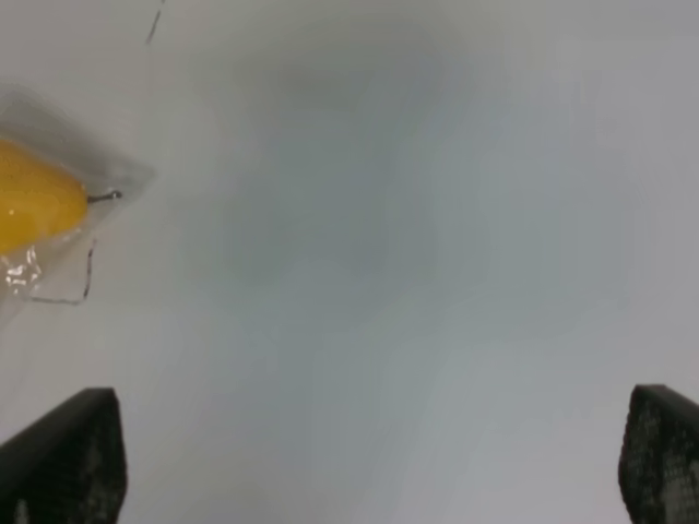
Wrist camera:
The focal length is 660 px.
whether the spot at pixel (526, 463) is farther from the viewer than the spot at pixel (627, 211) no
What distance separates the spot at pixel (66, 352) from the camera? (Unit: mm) Roughly 382 mm from the viewpoint.
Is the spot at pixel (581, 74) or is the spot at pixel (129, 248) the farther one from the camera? The spot at pixel (581, 74) is further.
